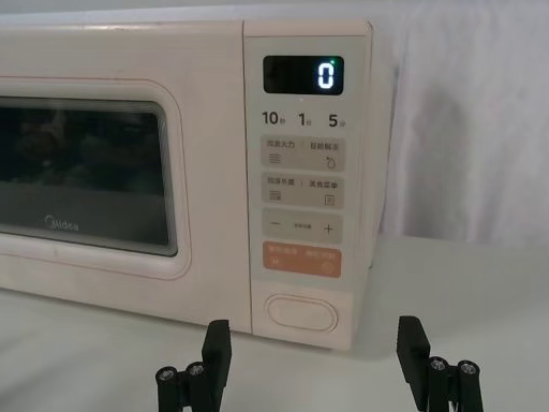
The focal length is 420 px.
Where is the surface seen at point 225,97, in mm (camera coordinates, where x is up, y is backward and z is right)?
(75, -291, -33)

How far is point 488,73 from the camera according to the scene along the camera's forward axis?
1.789 feet

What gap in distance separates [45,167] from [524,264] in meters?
0.512

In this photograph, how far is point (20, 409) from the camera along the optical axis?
1.003ft

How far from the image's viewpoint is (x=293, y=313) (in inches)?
13.17

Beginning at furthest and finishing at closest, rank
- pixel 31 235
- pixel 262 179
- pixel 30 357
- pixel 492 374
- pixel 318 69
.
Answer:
pixel 31 235
pixel 30 357
pixel 492 374
pixel 262 179
pixel 318 69

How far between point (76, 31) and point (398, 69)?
0.420 meters

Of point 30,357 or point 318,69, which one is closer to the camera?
point 318,69

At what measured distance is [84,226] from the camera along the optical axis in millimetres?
378

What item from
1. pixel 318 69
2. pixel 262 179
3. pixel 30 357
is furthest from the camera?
pixel 30 357

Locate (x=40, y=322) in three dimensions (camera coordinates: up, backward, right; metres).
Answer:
(-0.106, -0.396, -0.213)

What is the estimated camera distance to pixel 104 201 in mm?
362

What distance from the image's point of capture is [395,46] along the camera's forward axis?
1.852ft

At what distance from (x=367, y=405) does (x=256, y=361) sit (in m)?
0.092

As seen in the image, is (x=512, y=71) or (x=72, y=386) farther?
(x=512, y=71)

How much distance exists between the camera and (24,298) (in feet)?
1.413

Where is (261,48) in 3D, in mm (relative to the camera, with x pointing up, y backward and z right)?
(102, -271, -9)

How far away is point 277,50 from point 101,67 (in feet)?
0.446

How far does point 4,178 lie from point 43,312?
0.425 ft

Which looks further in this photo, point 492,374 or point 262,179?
point 492,374

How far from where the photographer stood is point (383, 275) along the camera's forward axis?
18.35 inches

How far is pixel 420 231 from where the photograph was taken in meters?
0.644

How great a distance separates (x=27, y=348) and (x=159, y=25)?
28.4 cm
